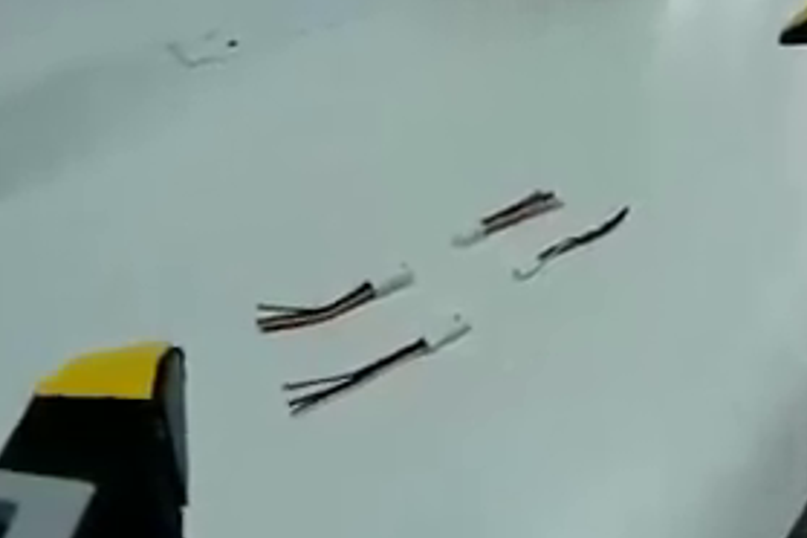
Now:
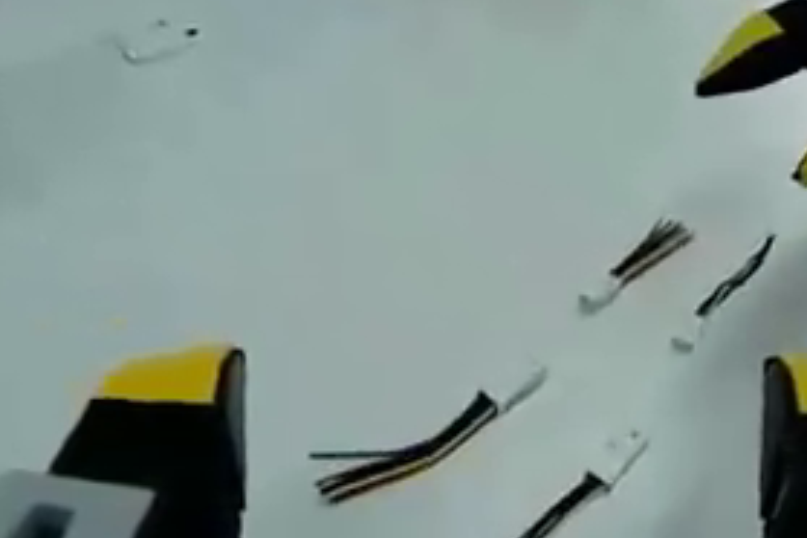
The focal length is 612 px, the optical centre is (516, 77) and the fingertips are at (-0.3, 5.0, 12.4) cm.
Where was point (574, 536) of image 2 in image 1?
[402, 375]
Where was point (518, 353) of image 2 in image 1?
[400, 264]
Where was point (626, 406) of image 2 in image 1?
[464, 305]
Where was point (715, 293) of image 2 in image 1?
[559, 244]
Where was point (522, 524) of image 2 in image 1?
[366, 362]
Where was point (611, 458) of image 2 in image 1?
[438, 332]
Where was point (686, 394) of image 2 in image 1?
[514, 304]
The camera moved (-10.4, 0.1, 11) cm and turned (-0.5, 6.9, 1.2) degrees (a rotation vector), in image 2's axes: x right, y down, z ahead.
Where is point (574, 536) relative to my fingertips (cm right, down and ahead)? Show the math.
In image 1: (402, 375)
Lens distortion: too large to triangulate
Depth: about 14.9 cm
Right of the camera: about 1.8 cm
Down from the camera: about 14.2 cm
From the fingertips = (right, down, depth) - fingertips = (1.8, 14.2, 14.9) - (-0.3, 5.0, 12.4) = (2.1, 9.2, 2.5) cm
Between the fingers? no
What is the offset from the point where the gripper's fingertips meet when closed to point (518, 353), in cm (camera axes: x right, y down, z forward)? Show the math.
In image 1: (400, 264)
Lens distortion: noticeable, but triangulation still works here
With the camera's turn undone = (400, 264) rotated by (0.5, -6.9, -1.2) degrees = (326, 267)
Disparity in x = 326 - 518 = -192 px
Pixels from centre = 326 - 516 = -190 px
Depth = (focal length * move right - pixels from centre * move ahead) / disparity = (612 * (-10.4) - (-190) * 11) / (-192) = (-6364.8 - (-2090)) / (-192) = -4274.8 / (-192) = 22.3 cm
Right of the camera: about 0.1 cm
Down from the camera: about 10.8 cm
From the fingertips = (right, down, depth) - fingertips = (0.1, 10.8, 22.3) - (-0.3, 5.0, 12.4) = (0.4, 5.8, 9.9) cm
Between the fingers? no
